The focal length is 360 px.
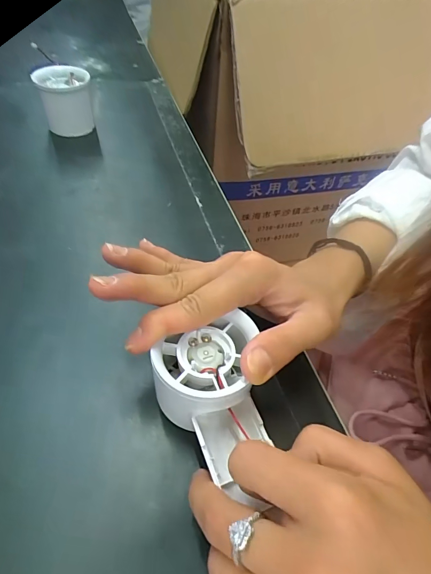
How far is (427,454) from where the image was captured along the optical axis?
0.885 feet

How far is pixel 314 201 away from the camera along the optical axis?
0.623 meters

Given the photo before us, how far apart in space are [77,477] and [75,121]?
0.382 m

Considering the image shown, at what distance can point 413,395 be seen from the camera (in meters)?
0.298

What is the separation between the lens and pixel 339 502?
0.379 ft

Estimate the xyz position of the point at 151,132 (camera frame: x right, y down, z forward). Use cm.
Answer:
(-7.4, -18.0, 41.7)

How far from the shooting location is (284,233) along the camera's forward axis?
0.670 m

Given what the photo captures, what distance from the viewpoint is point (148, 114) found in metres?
0.443

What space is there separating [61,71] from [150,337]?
1.159 ft

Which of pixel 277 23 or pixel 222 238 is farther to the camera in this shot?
pixel 277 23

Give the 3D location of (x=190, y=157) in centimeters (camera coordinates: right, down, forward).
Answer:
(-2.6, -13.9, 38.5)

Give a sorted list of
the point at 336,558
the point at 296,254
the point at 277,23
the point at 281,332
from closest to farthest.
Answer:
the point at 336,558
the point at 281,332
the point at 277,23
the point at 296,254

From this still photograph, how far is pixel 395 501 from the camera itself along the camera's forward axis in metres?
0.127

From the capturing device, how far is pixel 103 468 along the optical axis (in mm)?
393

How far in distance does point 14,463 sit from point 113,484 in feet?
0.340

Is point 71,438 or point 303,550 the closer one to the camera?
point 303,550

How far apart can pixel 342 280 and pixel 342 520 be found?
0.151 meters

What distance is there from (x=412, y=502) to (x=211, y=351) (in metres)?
0.104

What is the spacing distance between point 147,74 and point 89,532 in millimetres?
566

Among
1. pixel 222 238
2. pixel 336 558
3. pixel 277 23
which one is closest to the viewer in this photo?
pixel 336 558

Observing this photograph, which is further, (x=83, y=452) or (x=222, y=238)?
(x=83, y=452)

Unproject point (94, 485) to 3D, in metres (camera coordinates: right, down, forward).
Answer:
(-0.129, 0.212, 0.381)

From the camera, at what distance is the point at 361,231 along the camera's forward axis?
0.916 feet
